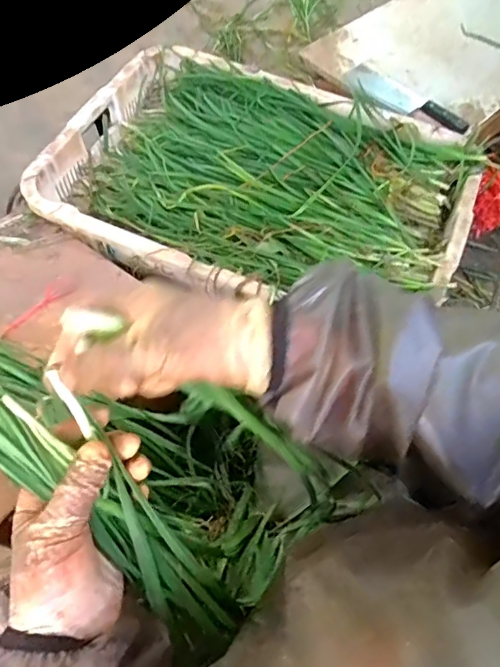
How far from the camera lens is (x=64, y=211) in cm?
76.3

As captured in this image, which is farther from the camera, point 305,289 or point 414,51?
point 414,51

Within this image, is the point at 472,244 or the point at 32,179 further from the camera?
the point at 472,244

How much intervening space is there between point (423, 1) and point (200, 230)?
801mm

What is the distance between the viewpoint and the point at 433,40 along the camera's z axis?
1.05 meters

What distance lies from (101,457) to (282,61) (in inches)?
61.14

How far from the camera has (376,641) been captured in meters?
0.25

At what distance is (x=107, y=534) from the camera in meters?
0.32

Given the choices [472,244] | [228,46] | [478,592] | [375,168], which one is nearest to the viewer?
[478,592]

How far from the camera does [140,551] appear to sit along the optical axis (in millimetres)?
329

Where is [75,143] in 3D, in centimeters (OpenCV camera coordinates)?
(-30.2, -32.8, 86.9)

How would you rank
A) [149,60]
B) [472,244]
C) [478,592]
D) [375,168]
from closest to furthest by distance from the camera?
[478,592] → [375,168] → [149,60] → [472,244]

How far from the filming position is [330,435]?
35.5 centimetres

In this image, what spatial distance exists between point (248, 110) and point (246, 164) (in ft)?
0.44

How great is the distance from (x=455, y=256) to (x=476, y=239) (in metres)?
0.39

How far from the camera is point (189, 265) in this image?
0.73m

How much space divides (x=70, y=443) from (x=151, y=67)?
88.9 centimetres

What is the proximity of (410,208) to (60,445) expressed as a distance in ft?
2.32

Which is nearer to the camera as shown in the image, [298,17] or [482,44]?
[482,44]

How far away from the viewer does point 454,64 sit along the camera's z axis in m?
1.01

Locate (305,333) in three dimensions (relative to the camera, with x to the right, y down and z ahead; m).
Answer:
(0.031, 0.000, 0.276)

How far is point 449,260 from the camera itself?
0.74 metres

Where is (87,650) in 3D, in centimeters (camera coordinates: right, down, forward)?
(-8.9, 17.2, 27.3)
